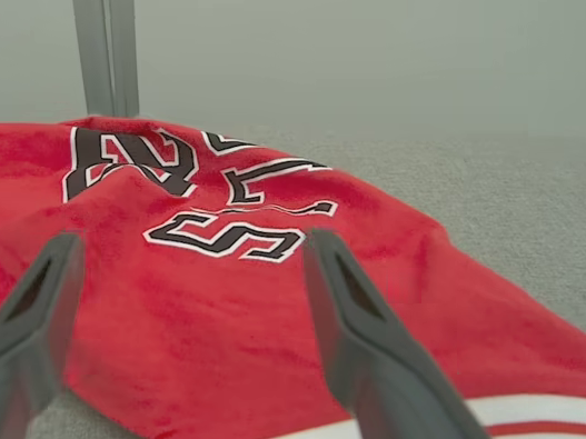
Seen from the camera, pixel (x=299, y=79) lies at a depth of 73.3 centimetres.
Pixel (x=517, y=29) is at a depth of 73.6 centimetres.
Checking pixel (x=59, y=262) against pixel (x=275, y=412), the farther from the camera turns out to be pixel (x=275, y=412).
